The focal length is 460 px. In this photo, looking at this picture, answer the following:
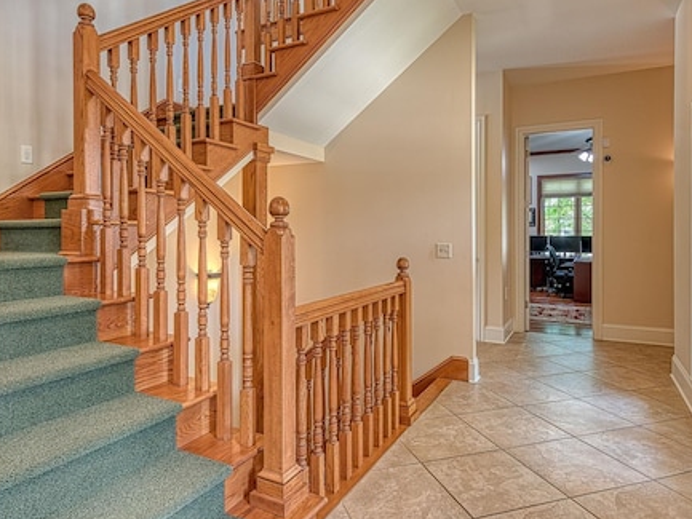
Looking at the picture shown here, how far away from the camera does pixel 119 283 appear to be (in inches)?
84.4

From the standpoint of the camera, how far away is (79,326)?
1.94 metres

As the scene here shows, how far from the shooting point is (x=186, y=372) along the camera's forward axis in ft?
6.55

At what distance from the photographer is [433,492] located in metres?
2.13

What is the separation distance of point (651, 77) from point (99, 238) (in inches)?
203

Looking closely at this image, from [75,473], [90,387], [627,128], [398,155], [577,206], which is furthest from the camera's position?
[577,206]

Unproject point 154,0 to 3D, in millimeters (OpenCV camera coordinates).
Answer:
(-1521, -2069, 3537)

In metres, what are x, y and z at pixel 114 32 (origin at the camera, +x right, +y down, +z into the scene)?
(-1.22, -1.20, 2.36)

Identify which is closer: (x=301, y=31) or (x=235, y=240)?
(x=301, y=31)

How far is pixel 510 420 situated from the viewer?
286 cm

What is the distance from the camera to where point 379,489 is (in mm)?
2170

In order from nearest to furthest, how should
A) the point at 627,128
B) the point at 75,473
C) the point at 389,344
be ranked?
1. the point at 75,473
2. the point at 389,344
3. the point at 627,128

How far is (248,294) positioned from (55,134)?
211 cm

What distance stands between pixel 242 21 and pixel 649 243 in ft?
14.2

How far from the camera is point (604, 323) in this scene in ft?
15.8

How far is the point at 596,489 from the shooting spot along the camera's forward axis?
6.96ft

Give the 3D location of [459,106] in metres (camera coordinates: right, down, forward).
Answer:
(0.88, -1.20, 3.47)

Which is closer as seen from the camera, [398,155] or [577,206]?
[398,155]

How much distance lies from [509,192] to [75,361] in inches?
182

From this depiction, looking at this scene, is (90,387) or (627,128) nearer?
(90,387)

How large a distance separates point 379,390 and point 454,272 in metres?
1.35

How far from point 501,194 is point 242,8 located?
2.99 meters

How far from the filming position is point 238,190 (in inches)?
171
